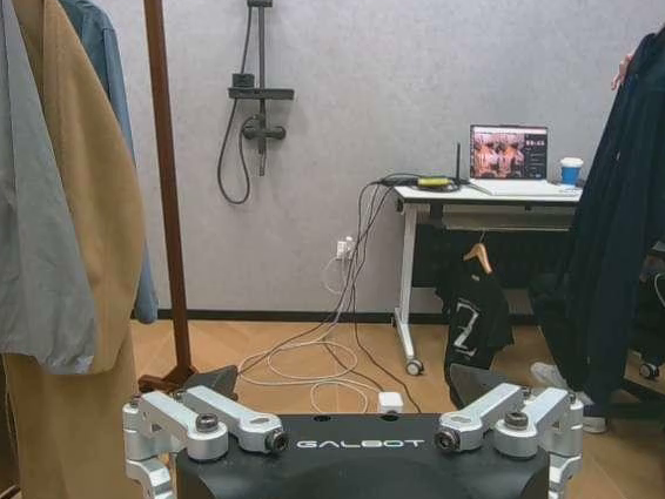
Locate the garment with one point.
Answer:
(625, 202)

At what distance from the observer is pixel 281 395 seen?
5.694ft

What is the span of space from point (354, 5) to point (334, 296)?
52.54 inches

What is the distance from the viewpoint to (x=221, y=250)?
2.278 metres

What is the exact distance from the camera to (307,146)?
216.0 centimetres

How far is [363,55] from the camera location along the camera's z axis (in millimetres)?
2064

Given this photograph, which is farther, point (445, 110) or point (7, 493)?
point (445, 110)

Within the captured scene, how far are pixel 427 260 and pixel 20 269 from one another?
165.9 cm

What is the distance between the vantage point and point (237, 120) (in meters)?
2.112

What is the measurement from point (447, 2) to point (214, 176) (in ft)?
4.186

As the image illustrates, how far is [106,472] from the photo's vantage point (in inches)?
34.47

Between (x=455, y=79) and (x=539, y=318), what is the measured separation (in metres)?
1.123

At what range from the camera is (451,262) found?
6.661ft

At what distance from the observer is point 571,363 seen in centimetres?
157.6

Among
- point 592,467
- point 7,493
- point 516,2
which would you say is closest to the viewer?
point 7,493

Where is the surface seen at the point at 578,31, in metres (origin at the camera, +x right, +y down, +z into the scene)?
(1.070, -0.950, 2.059)

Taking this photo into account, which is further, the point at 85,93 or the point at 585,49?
the point at 585,49

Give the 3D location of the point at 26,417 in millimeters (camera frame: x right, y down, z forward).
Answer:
(-622, 341, 903)
